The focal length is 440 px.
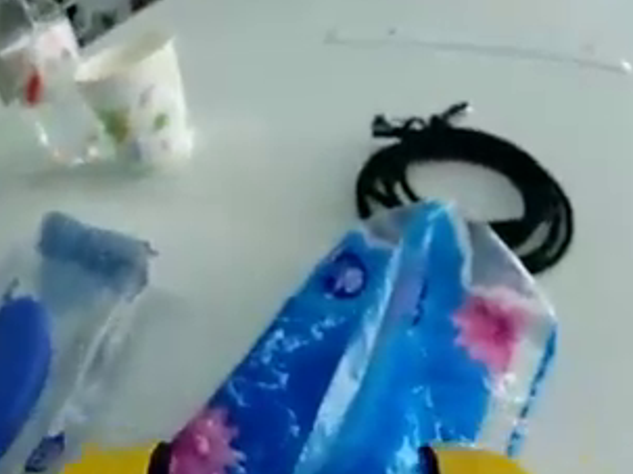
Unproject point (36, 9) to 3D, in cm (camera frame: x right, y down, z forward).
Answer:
(-19.2, -16.3, 23.5)

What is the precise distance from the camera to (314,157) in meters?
0.262

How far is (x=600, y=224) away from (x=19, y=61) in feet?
1.220

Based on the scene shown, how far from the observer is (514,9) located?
0.429 meters

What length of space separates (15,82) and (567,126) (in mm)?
385

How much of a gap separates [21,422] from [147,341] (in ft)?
0.230

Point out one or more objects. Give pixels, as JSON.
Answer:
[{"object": "coiled black cable", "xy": [491, 191]}]

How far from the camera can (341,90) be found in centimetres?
31.9

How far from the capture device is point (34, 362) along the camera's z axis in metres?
0.164

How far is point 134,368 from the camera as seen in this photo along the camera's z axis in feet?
0.570

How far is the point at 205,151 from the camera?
0.288 meters

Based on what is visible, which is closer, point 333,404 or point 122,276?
point 333,404

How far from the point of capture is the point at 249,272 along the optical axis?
0.204 metres

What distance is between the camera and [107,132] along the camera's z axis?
26.0 centimetres

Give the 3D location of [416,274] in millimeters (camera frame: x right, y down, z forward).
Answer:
(33, 12, 144)

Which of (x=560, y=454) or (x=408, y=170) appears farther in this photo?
(x=408, y=170)

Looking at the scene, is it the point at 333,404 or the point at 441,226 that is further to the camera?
the point at 441,226

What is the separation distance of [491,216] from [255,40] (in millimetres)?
341
